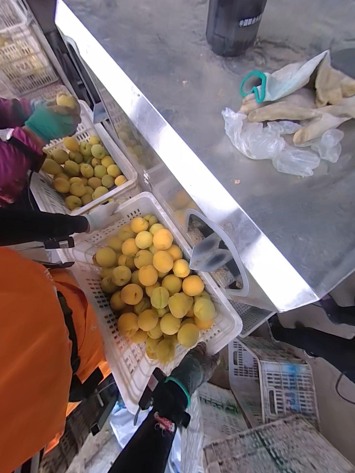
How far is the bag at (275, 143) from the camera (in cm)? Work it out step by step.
Edges: (225, 131), (340, 154)
Real size ≈ 17.8 cm
Size in the image = sqrt((340 - 225)^2 + (154 - 131)^2) = 117 px
Focal length ≈ 160 px
Depth = focal length * real size / size in the image = 160 * 17.8 / 117 = 24.3 cm
